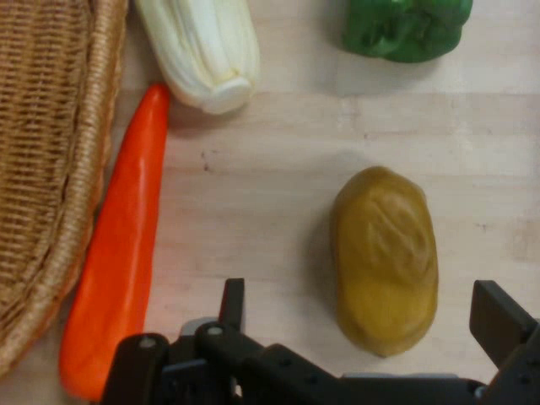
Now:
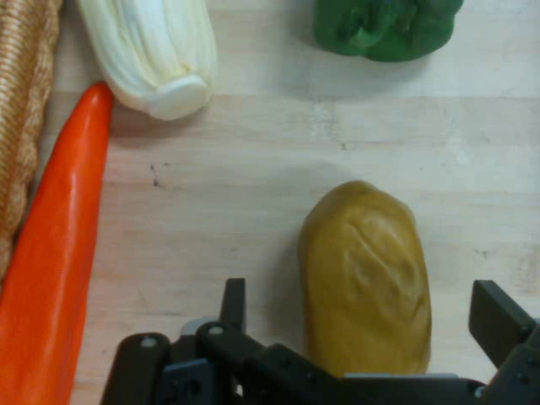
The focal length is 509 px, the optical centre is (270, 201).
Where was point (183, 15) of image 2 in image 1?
[231, 26]
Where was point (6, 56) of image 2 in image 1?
[98, 65]
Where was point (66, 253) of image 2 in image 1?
[138, 225]
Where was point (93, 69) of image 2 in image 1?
[151, 70]
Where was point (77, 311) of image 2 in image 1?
[147, 273]
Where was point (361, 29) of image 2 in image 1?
[383, 37]
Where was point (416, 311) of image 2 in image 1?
[426, 271]
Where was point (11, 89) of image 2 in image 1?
[102, 92]
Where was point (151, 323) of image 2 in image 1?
[205, 285]
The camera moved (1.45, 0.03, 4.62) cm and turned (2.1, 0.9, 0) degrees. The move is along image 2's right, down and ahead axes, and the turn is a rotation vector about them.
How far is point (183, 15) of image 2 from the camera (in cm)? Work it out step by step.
Same point in image 1: (231, 26)
Lens distortion: small
With the camera's turn undone = (231, 26) rotated by (-2.1, -0.9, 0) degrees = (223, 46)
Parallax in x = 223 - 183 = 40 px
Pixels from centre = 223 - 270 = -47 px
Depth = (focal length × move right - pixels from centre × move ahead) / parallax = (509 × 1.45 - (-47) × 4.62) / 40 = (738.05 - (-217.14)) / 40 = 955.19 / 40 = 23.9 cm
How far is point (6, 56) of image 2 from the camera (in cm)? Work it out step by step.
Same point in image 1: (98, 65)
Lens distortion: small
With the camera's turn undone = (98, 65) rotated by (-2.1, -0.9, 0) degrees = (91, 84)
Parallax in x = 91 - 6 = 85 px
Pixels from centre = 91 - 270 = -179 px
Depth = (focal length × move right - pixels from centre × move ahead) / parallax = (509 × 1.45 - (-179) × 4.62) / 85 = (738.05 - (-826.98)) / 85 = 1565.03 / 85 = 18.4 cm
